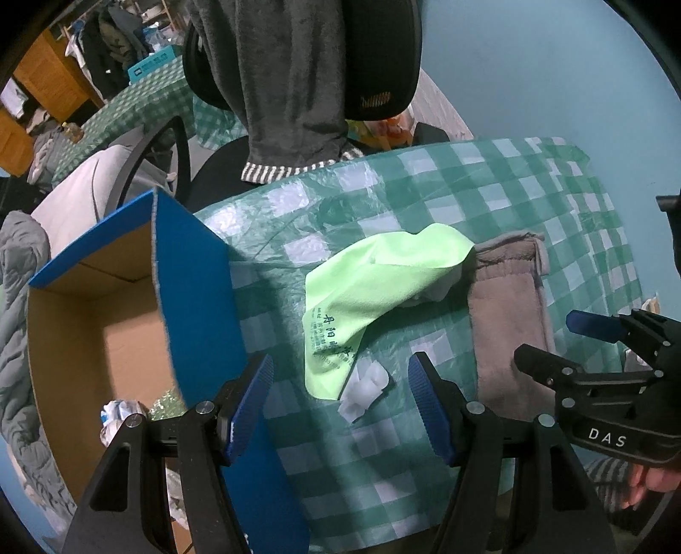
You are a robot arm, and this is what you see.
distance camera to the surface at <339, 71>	33.4 centimeters
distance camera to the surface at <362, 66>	32.3 centimeters
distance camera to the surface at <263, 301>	21.9 centimeters
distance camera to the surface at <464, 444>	6.2 centimeters
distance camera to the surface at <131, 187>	71.4 centimeters
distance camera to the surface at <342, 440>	19.6 centimeters
